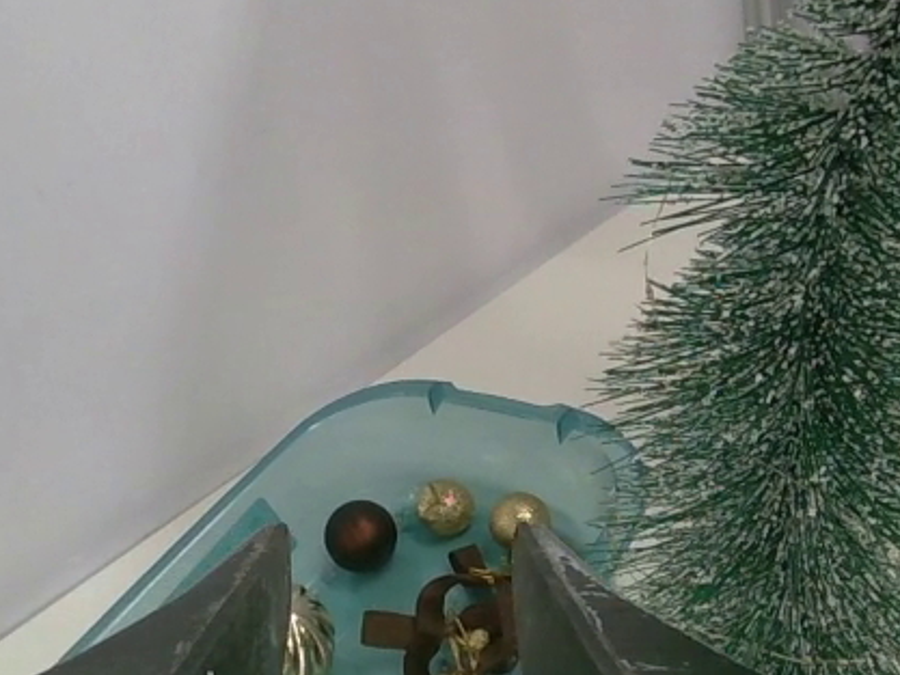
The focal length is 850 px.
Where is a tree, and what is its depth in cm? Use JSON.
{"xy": [838, 404], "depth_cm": 20.1}
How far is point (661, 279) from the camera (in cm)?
71.7
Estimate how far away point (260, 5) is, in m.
0.585
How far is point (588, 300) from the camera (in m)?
0.731
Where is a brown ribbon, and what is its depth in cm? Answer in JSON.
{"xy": [415, 632], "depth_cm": 47.8}
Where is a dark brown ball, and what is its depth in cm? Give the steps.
Pixel: (363, 533)
Opposite edges: (324, 536), (396, 536)
Apparent size = 396 - 324 = 72 px
Real size ~ 4.6 cm
Distance = focal length * real size / apparent size = 850 * 4.6 / 72 = 54.3 cm
